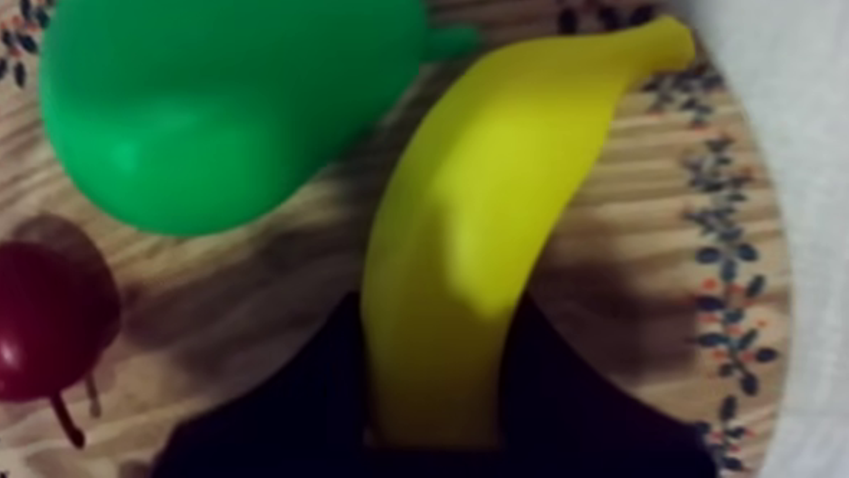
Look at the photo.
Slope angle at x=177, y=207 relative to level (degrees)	51 degrees
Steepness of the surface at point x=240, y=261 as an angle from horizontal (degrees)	1 degree
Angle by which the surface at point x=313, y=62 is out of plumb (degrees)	46 degrees
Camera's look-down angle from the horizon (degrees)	78 degrees
